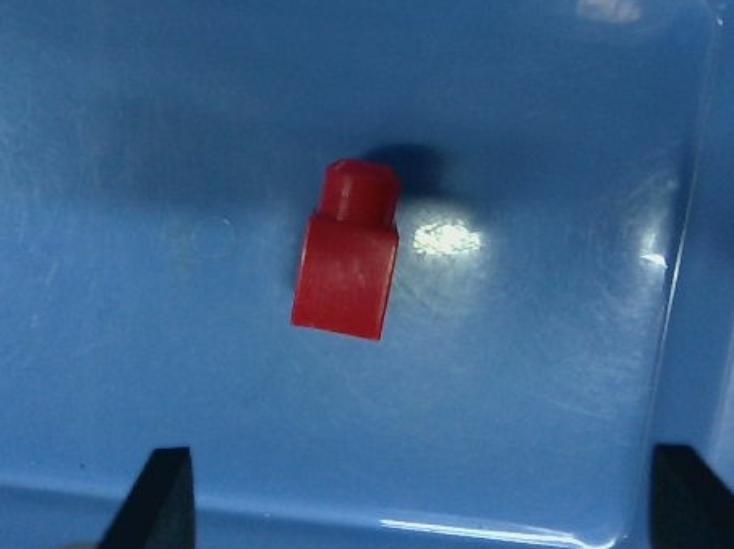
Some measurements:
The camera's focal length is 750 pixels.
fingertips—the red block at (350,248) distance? Right now, the red block at (350,248) is 98 millimetres from the gripper tips.
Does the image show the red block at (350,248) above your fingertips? Yes.
